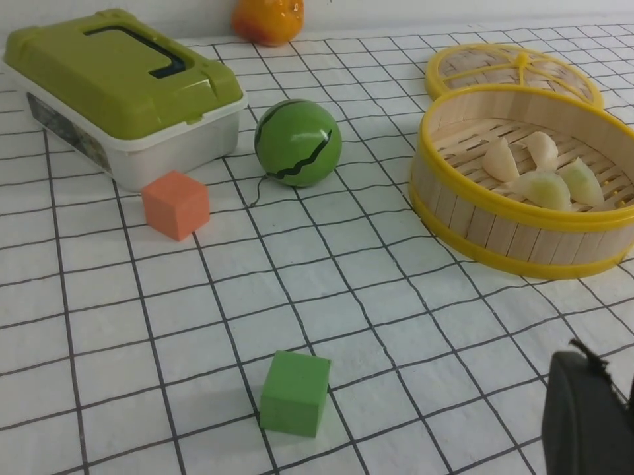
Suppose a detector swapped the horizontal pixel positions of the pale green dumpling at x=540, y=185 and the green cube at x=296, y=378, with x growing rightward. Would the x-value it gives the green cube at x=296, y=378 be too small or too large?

too large

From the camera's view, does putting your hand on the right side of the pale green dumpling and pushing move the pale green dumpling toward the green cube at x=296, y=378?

yes

